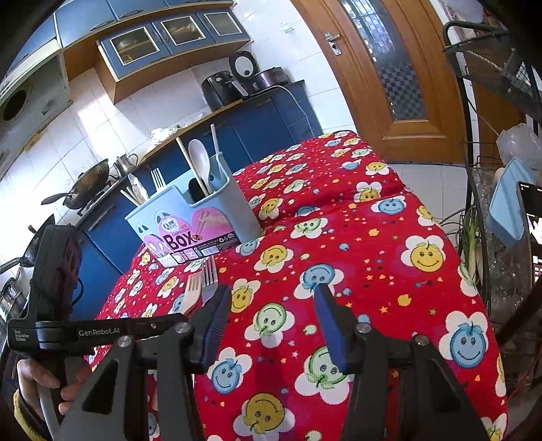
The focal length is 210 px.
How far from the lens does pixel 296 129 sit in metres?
1.271

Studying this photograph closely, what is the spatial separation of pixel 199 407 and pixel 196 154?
283 mm

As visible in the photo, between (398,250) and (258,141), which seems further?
(258,141)

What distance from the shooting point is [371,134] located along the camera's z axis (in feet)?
4.014

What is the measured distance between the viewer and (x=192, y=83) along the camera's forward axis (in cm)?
116.8

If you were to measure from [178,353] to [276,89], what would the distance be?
4.702 ft

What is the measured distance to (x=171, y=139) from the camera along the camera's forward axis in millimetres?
726

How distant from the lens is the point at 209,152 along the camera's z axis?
0.891 meters

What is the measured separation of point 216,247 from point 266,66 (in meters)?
1.688

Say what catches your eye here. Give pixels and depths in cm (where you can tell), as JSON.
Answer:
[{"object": "box", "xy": [196, 221], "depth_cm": 24.9}, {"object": "beige fork", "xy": [191, 295], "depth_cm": 21.8}, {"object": "wok", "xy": [88, 190]}, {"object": "black wire rack", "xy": [491, 85]}, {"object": "metal fork", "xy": [209, 278], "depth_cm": 22.6}, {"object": "lit phone", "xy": [532, 231]}]

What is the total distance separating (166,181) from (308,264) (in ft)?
2.653

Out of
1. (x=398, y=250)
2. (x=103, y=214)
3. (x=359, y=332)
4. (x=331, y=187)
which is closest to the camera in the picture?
(x=359, y=332)

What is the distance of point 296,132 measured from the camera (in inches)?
50.07

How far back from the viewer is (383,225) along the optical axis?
0.168 metres

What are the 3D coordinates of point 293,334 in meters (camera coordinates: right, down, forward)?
(0.015, 0.068, 0.132)

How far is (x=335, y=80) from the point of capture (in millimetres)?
1087

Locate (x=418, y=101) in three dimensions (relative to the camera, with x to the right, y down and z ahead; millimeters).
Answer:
(910, -832, 845)
